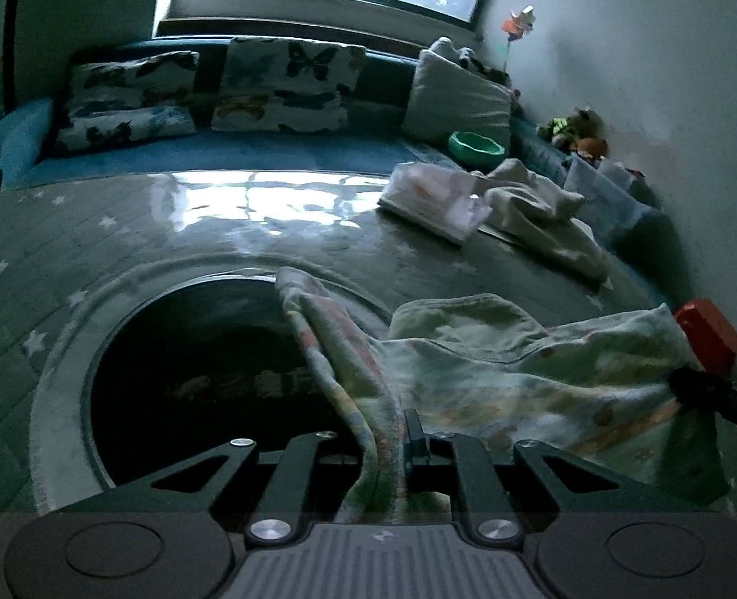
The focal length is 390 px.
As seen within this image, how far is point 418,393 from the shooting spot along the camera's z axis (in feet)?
0.626

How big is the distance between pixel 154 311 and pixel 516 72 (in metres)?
2.514

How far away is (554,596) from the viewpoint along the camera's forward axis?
0.126 feet

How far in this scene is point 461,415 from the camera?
7.37 inches

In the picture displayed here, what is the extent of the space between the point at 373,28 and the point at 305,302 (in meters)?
2.567

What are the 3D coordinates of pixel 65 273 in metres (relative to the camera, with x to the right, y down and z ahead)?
(-0.289, -0.030, 0.288)

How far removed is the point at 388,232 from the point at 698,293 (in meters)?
1.535

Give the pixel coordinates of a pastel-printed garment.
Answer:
[493,374]

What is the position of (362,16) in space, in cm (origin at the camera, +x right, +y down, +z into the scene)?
(-5.9, -179.1, 198.2)

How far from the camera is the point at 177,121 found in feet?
4.234

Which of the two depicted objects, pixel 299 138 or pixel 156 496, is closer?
pixel 156 496

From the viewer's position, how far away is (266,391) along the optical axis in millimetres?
263

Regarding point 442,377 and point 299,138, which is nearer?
point 442,377

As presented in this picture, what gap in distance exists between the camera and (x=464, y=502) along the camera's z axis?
0.066 metres

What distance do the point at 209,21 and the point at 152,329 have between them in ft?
6.466

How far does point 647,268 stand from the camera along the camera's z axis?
4.602ft

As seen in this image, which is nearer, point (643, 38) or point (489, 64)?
point (643, 38)

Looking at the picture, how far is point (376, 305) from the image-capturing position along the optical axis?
352mm

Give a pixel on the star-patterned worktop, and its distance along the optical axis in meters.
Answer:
(173, 228), 0.371 meters
